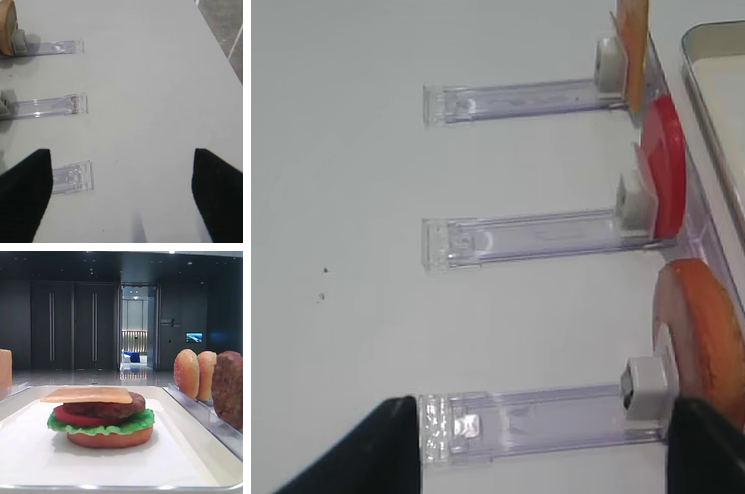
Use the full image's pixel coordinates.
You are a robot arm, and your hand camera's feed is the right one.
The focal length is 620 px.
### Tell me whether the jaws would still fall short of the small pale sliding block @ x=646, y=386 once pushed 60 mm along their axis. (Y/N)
Y.

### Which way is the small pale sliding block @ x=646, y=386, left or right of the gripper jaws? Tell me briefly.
For alignment with the small pale sliding block @ x=646, y=386, the direction of travel is right.

